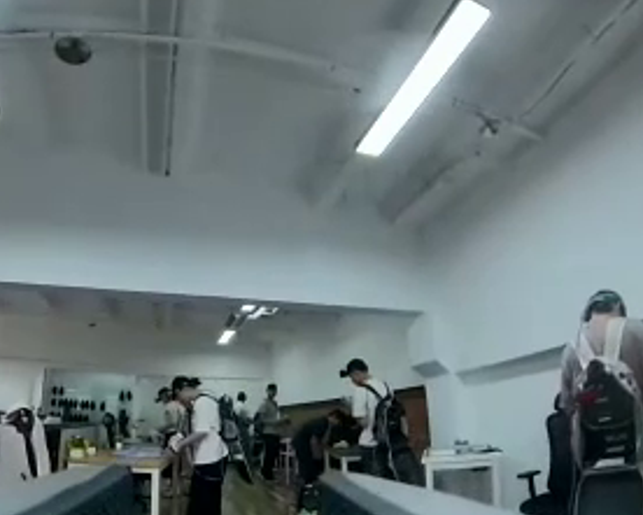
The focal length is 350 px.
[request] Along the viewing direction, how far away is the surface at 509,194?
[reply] Approximately 3157 mm.
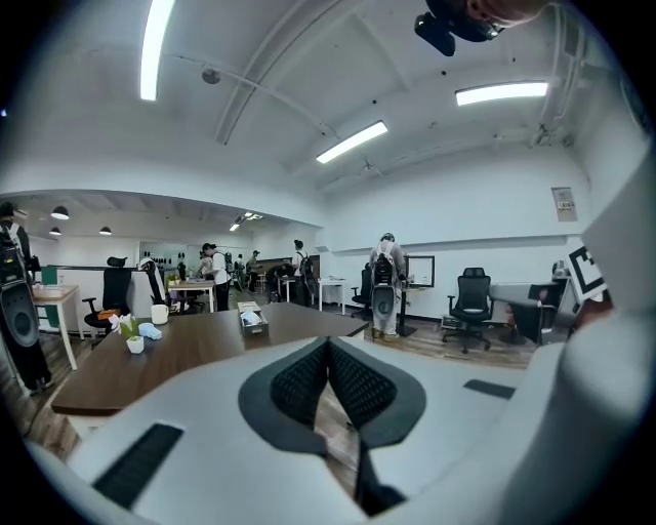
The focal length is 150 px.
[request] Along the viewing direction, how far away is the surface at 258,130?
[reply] Approximately 2164 mm.
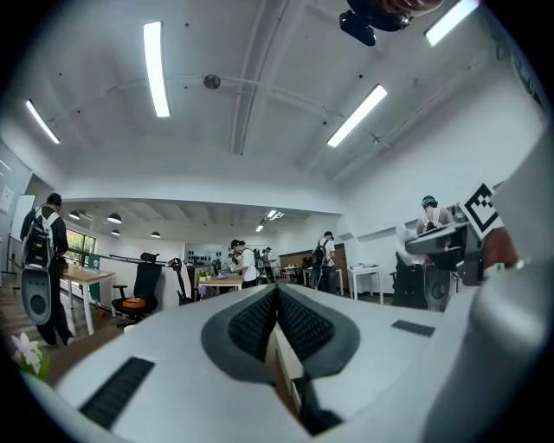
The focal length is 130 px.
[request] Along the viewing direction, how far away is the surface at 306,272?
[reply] Approximately 3882 mm.
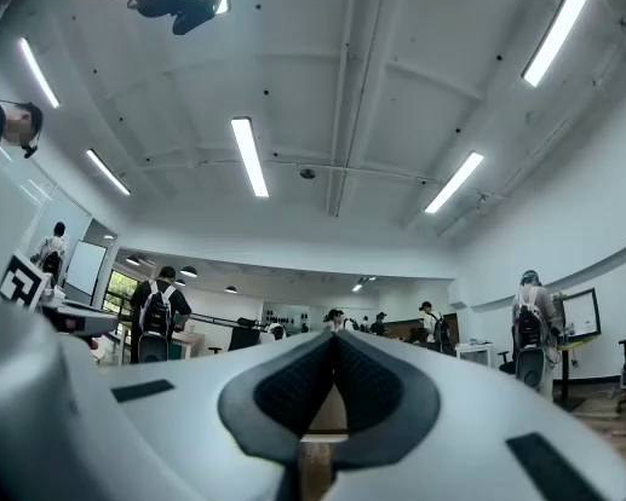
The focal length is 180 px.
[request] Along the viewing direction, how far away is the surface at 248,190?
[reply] Approximately 3739 mm.
